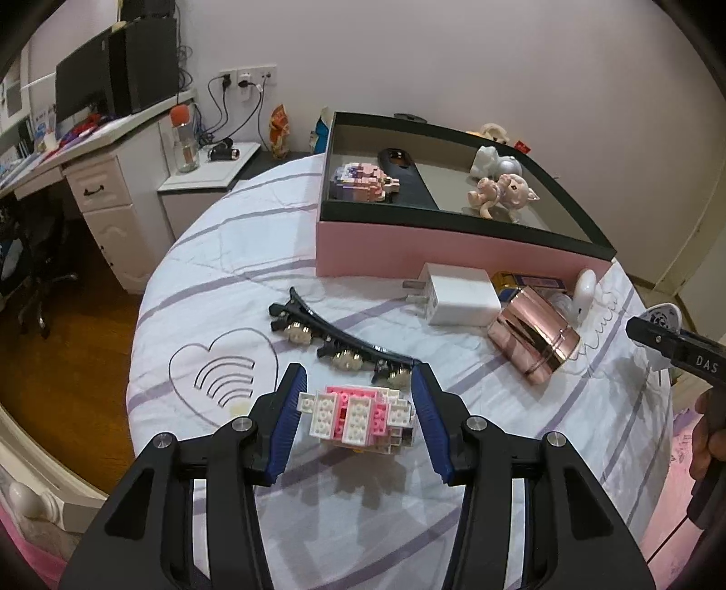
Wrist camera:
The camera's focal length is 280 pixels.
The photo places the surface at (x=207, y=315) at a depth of 15.5 cm.
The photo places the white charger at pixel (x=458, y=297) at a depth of 16.6 cm.
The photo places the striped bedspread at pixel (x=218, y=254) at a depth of 18.9 cm.
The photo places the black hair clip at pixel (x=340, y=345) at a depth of 15.0 cm.
